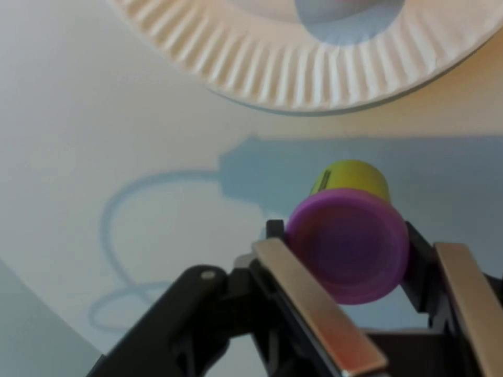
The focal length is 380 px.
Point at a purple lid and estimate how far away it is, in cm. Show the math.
Position in the image: (348, 241)
Opposite edges: (313, 195), (394, 287)
Size in the image = sqrt((394 - 313)**2 + (287 - 195)**2) = 123 px
Actual size ~ 4.7 cm
Depth = focal length * actual size / size in the image = 380 * 4.7 / 123 = 14.5 cm
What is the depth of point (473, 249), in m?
0.23
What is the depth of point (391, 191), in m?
0.23
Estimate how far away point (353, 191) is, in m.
0.14
